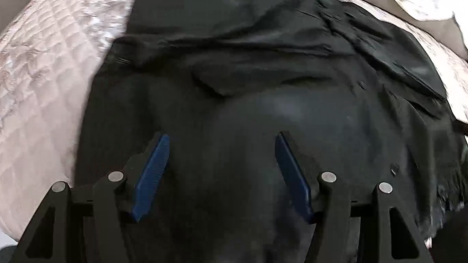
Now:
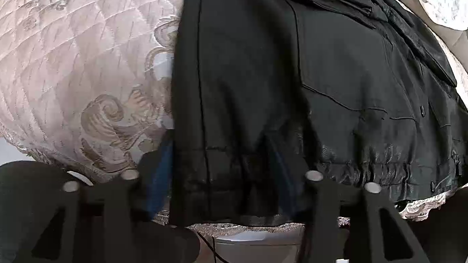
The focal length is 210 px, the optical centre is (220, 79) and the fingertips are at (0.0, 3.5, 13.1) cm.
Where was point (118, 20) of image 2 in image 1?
[35, 149]
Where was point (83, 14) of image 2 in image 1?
[15, 139]
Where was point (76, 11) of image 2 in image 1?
[10, 135]
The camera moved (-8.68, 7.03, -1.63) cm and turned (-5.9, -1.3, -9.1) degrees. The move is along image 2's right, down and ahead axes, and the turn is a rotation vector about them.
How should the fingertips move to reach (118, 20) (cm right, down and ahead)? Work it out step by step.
Same point in image 1: (35, 149)
Lens distortion: too large to triangulate
Estimated depth ≈ 14.9 cm
Right of the camera ≈ -8.2 cm
Down from the camera ≈ -4.7 cm
Offset = (right, down, depth) - fingertips = (-8.2, -4.7, 14.9) - (0.0, 3.5, 13.1) = (-8.2, -8.2, 1.8) cm
Between the fingers? no
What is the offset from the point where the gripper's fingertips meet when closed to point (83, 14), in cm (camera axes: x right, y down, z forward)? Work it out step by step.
Same point in image 1: (15, 139)
Lens distortion: too large to triangulate
Estimated depth ≈ 14.5 cm
Right of the camera ≈ -11.7 cm
Down from the camera ≈ -5.6 cm
Offset = (right, down, depth) - fingertips = (-11.7, -5.6, 14.5) - (0.0, 3.5, 13.1) = (-11.7, -9.1, 1.4) cm
Between the fingers? no
